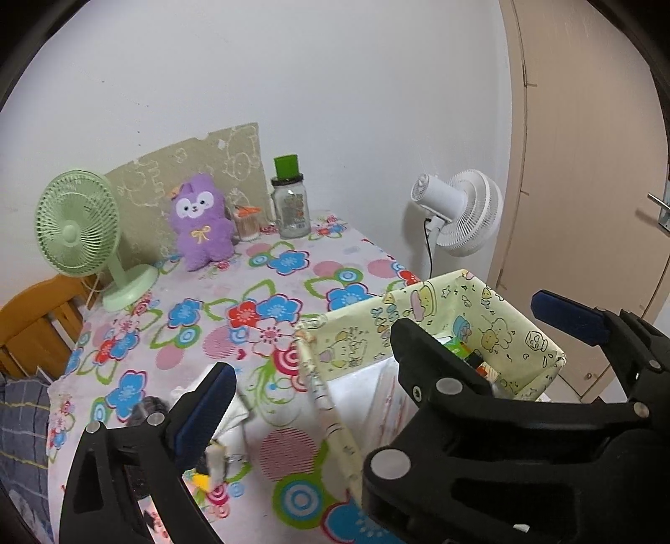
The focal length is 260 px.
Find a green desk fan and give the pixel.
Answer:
(80, 226)

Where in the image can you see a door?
[586,168]

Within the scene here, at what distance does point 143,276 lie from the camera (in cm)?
47.3

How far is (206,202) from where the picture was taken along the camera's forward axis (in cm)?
49.1

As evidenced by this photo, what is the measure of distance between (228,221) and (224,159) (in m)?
0.169

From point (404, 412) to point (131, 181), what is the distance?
71.9cm

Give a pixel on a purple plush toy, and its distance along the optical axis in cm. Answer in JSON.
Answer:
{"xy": [201, 222], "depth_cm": 48.1}

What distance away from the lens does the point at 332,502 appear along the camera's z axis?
169mm

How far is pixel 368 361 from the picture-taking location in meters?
0.262

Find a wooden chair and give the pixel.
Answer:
(38, 318)

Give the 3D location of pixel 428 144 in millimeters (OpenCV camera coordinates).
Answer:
(306, -498, 731)

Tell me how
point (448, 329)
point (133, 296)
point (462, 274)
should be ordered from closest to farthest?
point (462, 274)
point (448, 329)
point (133, 296)

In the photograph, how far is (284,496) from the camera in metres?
0.174

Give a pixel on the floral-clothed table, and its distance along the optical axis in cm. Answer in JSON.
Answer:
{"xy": [293, 268], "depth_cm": 47.3}

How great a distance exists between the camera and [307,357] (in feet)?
0.602

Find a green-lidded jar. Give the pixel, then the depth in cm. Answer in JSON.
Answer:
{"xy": [291, 205], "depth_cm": 52.6}

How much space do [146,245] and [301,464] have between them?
64.8cm

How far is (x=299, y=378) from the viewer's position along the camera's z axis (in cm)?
28.1

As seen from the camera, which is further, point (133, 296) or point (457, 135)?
point (457, 135)

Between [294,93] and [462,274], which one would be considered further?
[294,93]

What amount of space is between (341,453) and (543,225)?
1.167 m

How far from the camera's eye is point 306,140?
58.9cm

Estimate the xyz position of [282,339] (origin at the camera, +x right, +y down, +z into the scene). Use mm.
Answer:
(-74, 62, 333)
